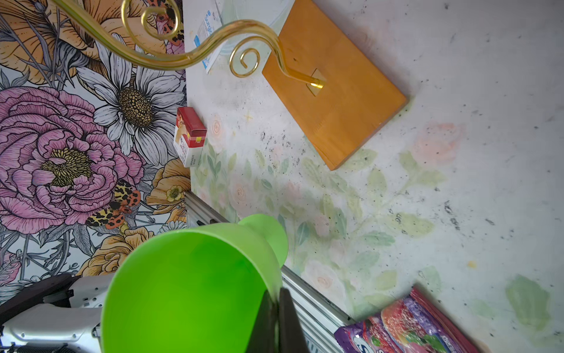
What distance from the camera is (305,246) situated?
38.4 cm

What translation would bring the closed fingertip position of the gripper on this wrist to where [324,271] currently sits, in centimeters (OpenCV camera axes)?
(8.7, 9.9, 26.8)

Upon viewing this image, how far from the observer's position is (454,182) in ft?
0.709

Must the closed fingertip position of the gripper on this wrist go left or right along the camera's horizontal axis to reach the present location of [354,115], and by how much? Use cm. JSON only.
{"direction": "right", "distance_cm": 10.1}

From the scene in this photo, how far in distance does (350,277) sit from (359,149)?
0.196m

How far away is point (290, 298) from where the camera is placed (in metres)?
0.086

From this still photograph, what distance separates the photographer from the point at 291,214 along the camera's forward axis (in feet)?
1.301

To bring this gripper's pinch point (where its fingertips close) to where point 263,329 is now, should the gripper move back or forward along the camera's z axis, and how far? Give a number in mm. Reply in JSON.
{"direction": "back", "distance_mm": 26}

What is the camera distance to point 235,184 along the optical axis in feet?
1.711

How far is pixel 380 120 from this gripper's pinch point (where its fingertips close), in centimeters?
22.5

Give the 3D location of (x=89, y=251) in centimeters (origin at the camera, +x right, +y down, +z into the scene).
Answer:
(-56.4, 18.8, 59.3)

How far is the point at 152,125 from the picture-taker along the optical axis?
60.2 centimetres

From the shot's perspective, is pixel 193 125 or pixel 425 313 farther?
pixel 193 125

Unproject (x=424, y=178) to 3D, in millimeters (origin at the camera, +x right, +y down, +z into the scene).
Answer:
(175, -7, 234)

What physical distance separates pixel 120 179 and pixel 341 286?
2.151 ft

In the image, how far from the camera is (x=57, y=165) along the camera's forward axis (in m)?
0.494

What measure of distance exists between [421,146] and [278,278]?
230 mm

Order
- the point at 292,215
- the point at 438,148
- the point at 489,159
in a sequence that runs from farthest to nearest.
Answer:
the point at 292,215
the point at 438,148
the point at 489,159

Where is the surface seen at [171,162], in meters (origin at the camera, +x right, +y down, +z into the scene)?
(-0.358, -0.069, 0.675)

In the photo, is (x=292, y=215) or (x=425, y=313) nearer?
(x=425, y=313)

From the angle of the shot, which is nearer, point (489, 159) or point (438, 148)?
point (489, 159)

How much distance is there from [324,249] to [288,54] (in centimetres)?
31.0

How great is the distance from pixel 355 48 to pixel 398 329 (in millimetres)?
339

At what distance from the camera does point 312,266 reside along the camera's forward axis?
1.247 ft

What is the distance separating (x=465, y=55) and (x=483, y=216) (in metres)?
0.153

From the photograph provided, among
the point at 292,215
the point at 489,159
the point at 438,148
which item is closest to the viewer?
the point at 489,159

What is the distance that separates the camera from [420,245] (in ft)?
0.819
